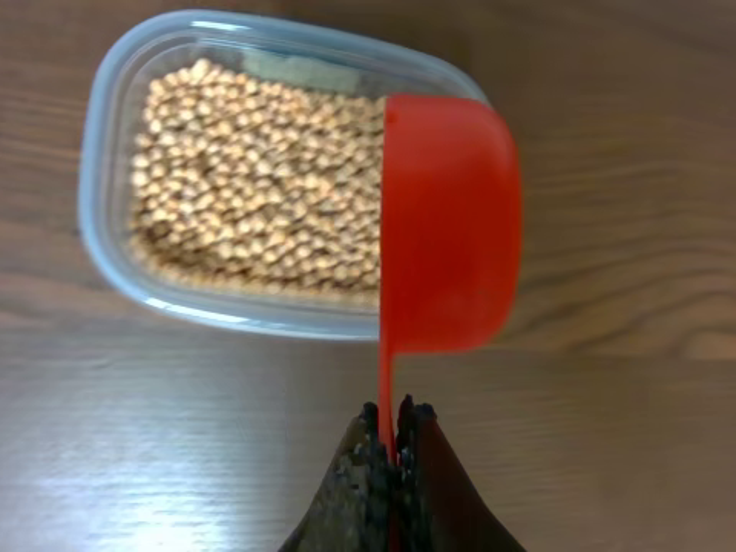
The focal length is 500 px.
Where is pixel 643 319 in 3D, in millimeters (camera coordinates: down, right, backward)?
(28, 173, -308)

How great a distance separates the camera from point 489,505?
30.0 cm

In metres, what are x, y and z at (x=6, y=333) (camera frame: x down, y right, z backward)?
(0.028, -0.179, -0.248)

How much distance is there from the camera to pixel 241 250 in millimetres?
215

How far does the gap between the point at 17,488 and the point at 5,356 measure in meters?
0.07

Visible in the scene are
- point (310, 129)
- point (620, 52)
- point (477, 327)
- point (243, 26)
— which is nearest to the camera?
point (477, 327)

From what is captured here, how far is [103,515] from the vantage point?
0.26 m

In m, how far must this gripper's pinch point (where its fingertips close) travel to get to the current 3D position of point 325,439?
0.20

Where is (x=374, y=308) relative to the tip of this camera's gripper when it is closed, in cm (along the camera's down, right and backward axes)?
(-2.0, 0.1, -12.6)

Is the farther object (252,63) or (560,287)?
(560,287)

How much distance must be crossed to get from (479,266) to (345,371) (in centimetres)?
19.0

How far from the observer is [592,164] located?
0.29 meters

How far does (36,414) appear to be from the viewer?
0.25m

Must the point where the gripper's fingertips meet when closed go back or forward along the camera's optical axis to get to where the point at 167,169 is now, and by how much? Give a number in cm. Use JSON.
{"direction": "forward", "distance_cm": 11.3}

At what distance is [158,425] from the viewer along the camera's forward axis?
264 mm

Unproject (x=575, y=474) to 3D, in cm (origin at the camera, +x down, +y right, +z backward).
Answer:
(12.5, 13.1, -30.8)

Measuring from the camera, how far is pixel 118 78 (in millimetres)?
182

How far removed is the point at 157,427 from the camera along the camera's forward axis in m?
0.26

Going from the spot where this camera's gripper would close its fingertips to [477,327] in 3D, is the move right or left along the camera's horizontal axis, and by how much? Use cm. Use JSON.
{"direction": "right", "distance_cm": 2.1}

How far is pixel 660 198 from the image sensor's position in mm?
303

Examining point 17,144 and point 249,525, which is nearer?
point 17,144

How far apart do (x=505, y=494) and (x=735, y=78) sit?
298mm

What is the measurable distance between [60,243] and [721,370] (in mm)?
400

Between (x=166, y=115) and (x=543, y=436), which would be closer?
(x=166, y=115)

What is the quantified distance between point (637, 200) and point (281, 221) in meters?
0.22

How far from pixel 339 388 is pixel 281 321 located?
3.56 inches

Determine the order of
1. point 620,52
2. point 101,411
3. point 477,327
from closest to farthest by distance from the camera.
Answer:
point 477,327
point 101,411
point 620,52
